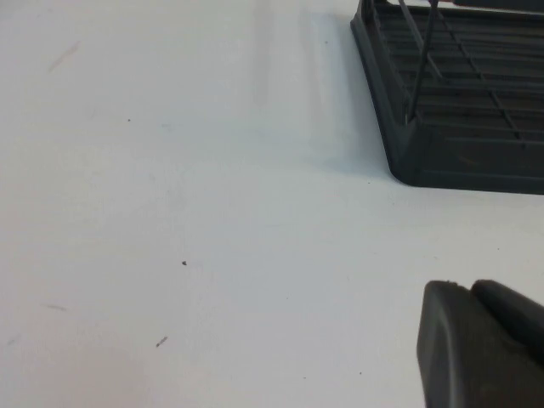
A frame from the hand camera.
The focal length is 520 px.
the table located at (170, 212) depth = 344 millimetres
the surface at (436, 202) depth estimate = 356 millimetres
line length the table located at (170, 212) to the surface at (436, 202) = 181 millimetres
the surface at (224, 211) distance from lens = 345 millimetres
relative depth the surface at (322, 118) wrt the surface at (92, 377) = 172 millimetres
